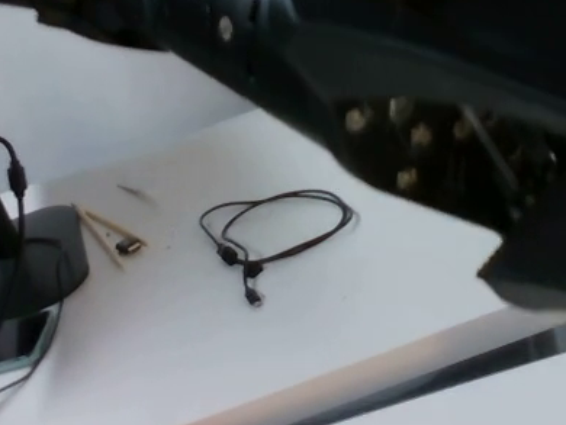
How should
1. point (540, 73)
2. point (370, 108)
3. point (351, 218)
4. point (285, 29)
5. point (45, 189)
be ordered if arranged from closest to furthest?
point (540, 73) < point (285, 29) < point (370, 108) < point (351, 218) < point (45, 189)

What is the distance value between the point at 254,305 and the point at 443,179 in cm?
54.4

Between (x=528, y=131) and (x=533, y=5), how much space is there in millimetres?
83

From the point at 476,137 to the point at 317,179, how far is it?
28.67 inches

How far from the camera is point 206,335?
2.458ft

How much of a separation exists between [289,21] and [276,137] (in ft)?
3.057

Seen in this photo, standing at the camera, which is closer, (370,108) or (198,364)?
(370,108)

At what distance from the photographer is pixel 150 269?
34.73 inches

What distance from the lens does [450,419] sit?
1.884 ft

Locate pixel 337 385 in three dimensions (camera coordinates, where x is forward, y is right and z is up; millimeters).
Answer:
(667, 41, -131)

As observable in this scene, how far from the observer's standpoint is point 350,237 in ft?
2.718

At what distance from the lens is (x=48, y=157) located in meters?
1.281

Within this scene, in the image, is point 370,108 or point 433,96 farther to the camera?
point 370,108

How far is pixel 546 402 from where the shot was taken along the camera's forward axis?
566 mm

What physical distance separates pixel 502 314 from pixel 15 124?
2.695ft

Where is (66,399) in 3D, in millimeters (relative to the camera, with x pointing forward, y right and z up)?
(723, -175, -152)

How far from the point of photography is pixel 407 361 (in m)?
0.672

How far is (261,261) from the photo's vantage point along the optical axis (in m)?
0.826

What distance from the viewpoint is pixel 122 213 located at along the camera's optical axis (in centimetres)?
101.9

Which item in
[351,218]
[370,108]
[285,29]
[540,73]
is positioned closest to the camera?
[540,73]

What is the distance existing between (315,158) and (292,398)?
0.399 metres

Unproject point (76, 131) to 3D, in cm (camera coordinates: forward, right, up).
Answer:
(126.0, -29.2, 11.5)

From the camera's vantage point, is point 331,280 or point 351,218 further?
point 351,218
